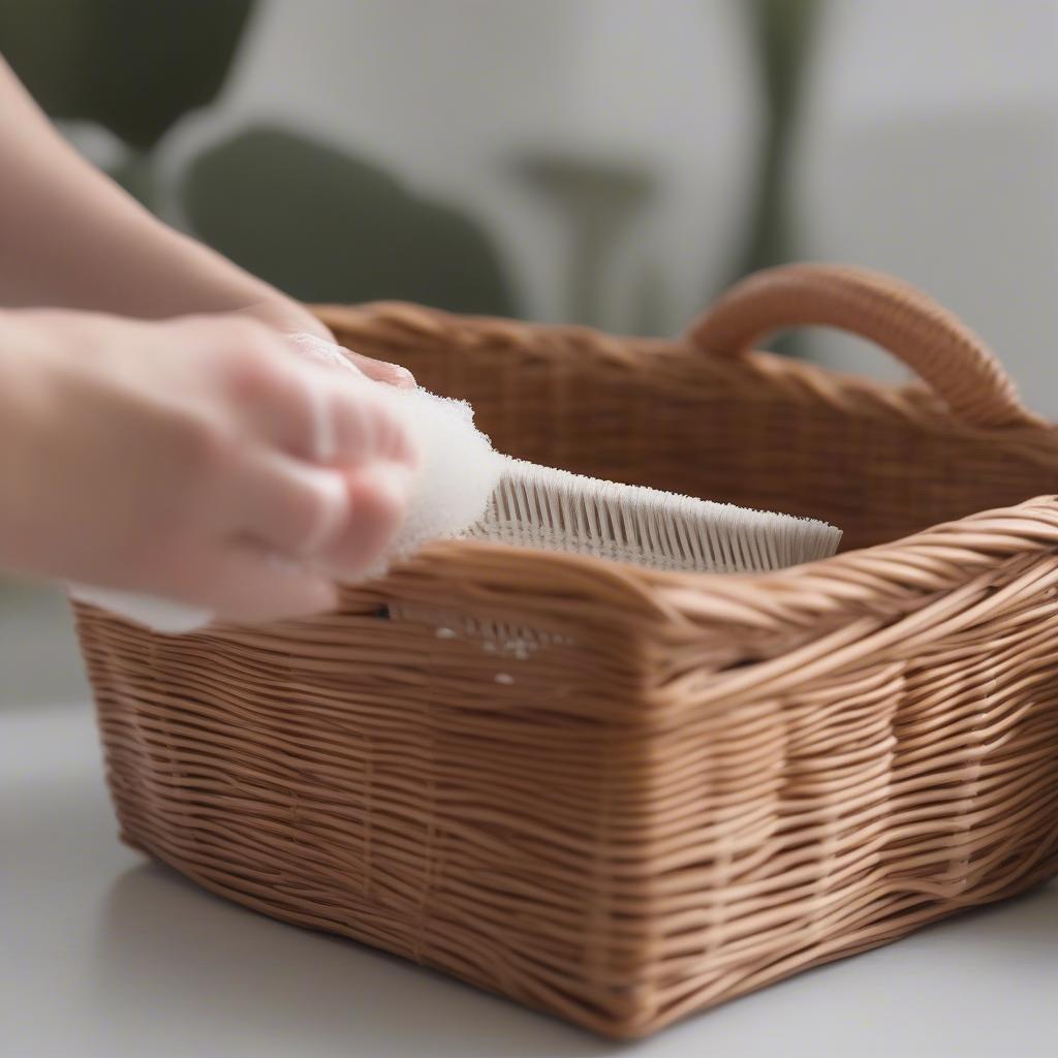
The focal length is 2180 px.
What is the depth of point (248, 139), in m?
1.00
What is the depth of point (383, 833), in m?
0.66
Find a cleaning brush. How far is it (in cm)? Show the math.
Position in the image: (536, 510)
Opposite edges: (71, 589), (838, 531)
Span in the image = √((838 − 71)² + (589 − 531)²) = 769 px
True span ≈ 24.4 cm
Depth = focal length × true span / span in the image = 2180 × 24.4 / 769 = 69.2 cm
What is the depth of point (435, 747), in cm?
63.7
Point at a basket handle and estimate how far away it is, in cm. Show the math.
Position in the image: (875, 323)
Opposite edges: (733, 289), (1037, 419)
Span in the image = √((1037 − 733)² + (419 − 289)²) = 331 px
True span ≈ 13.3 cm
Depth = focal length × true span / span in the image = 2180 × 13.3 / 331 = 87.6 cm
